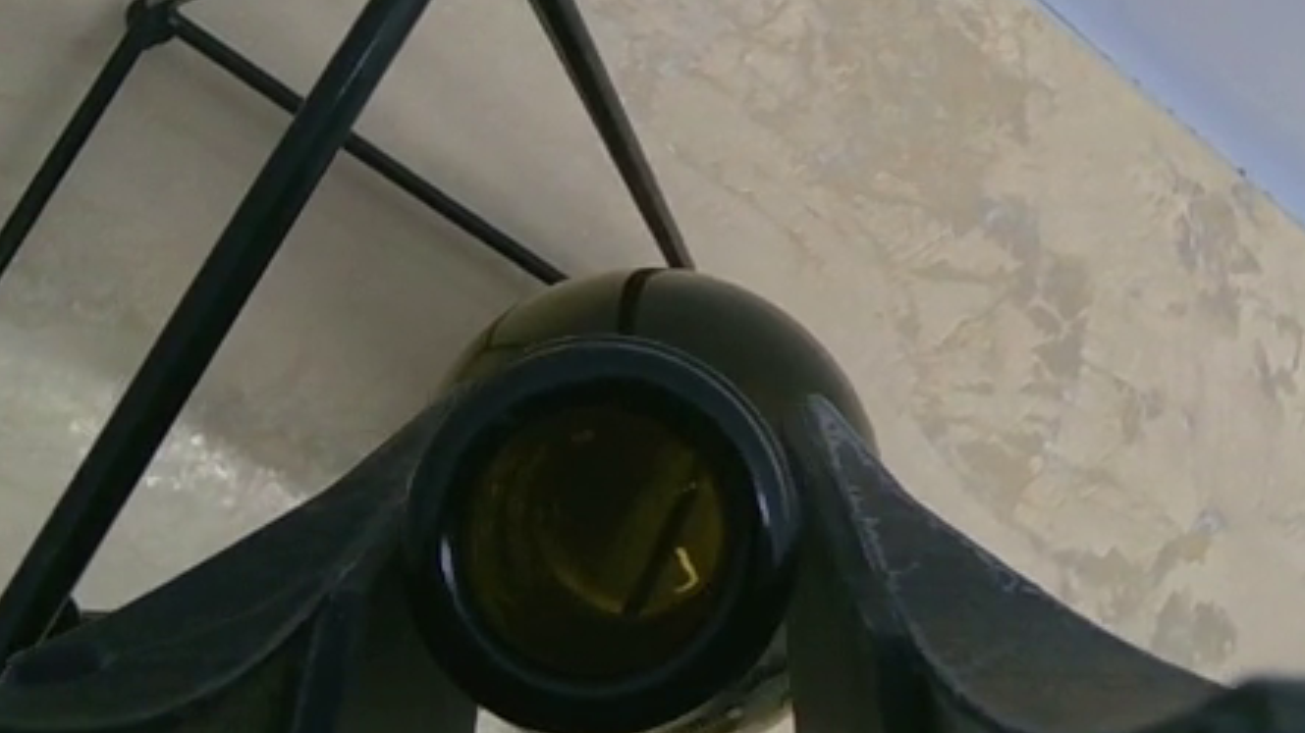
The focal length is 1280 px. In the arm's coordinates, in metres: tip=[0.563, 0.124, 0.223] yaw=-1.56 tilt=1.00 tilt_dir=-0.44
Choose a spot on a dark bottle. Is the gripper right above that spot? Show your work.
Dark bottle: pixel (608, 504)
Spot straight below the gripper: (218, 309)
Offset right in the picture ≈ -0.021 m, after correcting for the viewing angle (in raw pixels, the point is right of the landing spot)
Offset up in the picture ≈ -0.004 m
Picture right, in the arm's axes = (cos(yaw), sin(yaw)) = (cos(-1.56), sin(-1.56)) = (0.011, -1.000)
Picture up, in the arm's axes = (-sin(yaw), cos(yaw)) = (1.000, 0.011)
Move = offset right × picture right + offset up × picture up = -0.021 × (0.011, -1.000) + (-0.004) × (1.000, 0.011) = (-0.004, 0.021) m
New position = tip + move = (0.563, 0.124) + (-0.004, 0.021) = (0.559, 0.145) m
Distance to move = √((-0.004)² + 0.021²) = 0.021 m
Lined up (within 0.02 m)? 0.021 ≥ 0.02, so no
